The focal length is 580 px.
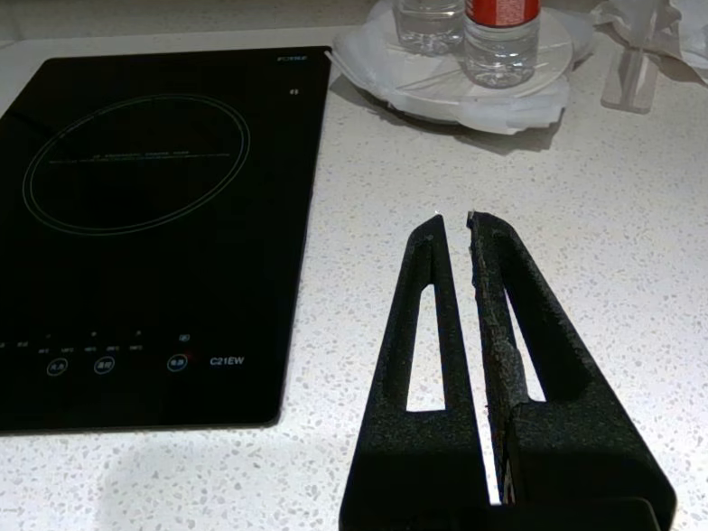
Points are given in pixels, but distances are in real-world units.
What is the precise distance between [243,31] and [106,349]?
413 mm

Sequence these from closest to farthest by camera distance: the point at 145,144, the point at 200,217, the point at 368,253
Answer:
the point at 368,253 → the point at 200,217 → the point at 145,144

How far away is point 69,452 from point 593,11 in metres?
0.624

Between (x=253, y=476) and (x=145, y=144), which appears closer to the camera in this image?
(x=253, y=476)

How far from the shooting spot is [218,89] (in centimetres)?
59.3

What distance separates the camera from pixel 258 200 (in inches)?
18.93

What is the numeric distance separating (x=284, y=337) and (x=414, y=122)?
0.249m

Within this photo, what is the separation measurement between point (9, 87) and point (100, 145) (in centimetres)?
17.7

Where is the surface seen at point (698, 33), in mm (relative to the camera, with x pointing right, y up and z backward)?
(328, 221, -511)

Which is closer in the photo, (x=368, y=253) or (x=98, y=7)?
(x=368, y=253)

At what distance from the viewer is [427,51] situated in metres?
0.544

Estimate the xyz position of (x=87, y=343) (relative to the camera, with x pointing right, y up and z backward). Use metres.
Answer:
(-0.174, -0.051, -0.407)

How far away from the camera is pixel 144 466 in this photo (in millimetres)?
349

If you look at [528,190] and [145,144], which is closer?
[528,190]

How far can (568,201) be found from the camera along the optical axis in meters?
0.445

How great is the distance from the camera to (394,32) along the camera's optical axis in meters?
0.572

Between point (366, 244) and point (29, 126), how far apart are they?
1.208 ft

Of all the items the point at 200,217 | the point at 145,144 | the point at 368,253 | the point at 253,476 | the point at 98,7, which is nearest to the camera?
the point at 253,476

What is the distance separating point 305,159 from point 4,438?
0.288 metres

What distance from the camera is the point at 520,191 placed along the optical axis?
45.9 centimetres

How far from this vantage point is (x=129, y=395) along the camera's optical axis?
0.378 m

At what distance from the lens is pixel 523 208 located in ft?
1.465

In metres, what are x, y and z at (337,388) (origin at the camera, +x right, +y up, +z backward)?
(-0.009, -0.076, -0.365)
